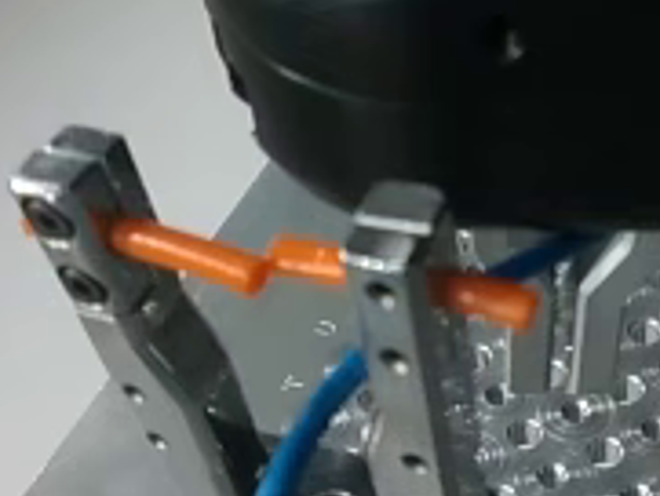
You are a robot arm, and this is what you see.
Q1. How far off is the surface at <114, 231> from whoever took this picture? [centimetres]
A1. 9.0 cm

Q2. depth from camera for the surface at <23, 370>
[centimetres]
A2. 138.2 cm

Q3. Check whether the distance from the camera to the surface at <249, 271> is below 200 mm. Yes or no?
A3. Yes

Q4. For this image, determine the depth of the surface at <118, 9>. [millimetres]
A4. 1868 mm

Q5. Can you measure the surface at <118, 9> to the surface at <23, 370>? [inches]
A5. 28.3 in

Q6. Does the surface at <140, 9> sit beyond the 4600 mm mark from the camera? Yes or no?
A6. No

